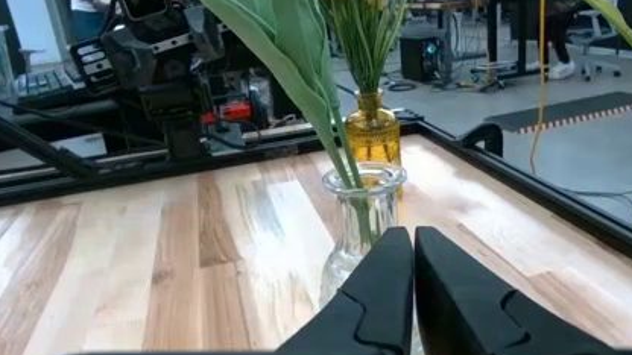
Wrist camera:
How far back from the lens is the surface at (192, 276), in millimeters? The surface at (192, 276) is at a depth of 445 millimeters.
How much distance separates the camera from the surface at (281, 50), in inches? The z-distance from the camera to the surface at (281, 50) is 11 inches.
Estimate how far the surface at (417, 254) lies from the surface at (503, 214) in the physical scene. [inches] The 3D distance between the surface at (503, 214) and the surface at (417, 254) comes to 17 inches.
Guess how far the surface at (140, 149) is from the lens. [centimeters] The surface at (140, 149) sits 80 centimeters from the camera.
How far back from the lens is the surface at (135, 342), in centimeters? The distance from the camera to the surface at (135, 342) is 37 centimeters.
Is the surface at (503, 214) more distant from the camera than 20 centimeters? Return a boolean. true
